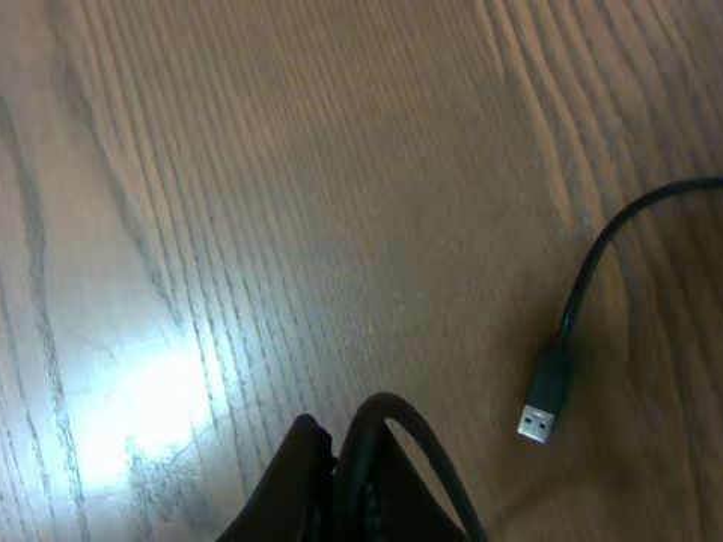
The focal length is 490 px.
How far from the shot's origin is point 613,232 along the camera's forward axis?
22.0 cm

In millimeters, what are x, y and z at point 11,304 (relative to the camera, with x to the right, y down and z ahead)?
(-175, 17, 233)

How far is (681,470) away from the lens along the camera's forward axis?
21.0cm

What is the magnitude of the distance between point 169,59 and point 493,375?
8.56 inches

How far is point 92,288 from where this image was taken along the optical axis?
231 millimetres

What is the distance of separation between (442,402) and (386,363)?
0.097 feet

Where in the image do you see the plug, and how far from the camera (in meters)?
(539, 419), 0.213 meters

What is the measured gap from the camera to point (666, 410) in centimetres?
21.3

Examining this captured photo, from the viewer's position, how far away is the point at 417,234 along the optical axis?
225 millimetres

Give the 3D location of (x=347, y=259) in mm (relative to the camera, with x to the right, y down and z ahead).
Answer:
(-7, -5, 226)

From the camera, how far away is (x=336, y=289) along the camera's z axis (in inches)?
8.85

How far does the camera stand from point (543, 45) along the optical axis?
0.229 m

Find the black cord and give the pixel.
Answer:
(553, 371)

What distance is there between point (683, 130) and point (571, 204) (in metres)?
0.059

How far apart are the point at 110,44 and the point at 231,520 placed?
24.1 cm

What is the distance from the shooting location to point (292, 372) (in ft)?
0.730

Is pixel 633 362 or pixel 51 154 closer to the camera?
pixel 633 362
